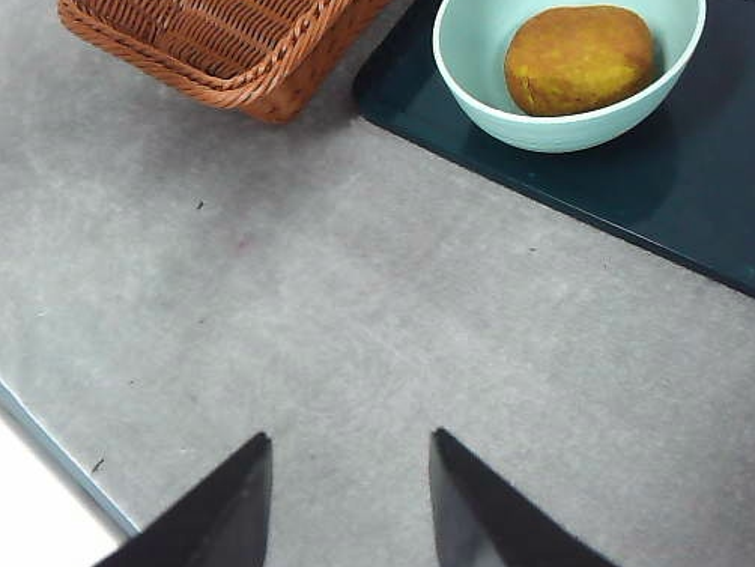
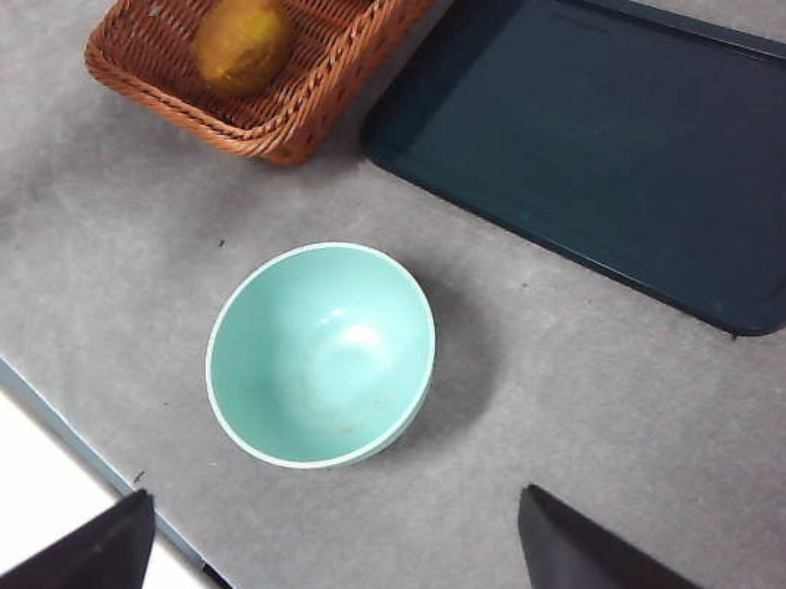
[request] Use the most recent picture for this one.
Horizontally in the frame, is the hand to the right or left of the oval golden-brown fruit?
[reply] right
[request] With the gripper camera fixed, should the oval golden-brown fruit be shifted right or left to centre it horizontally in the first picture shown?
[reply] left
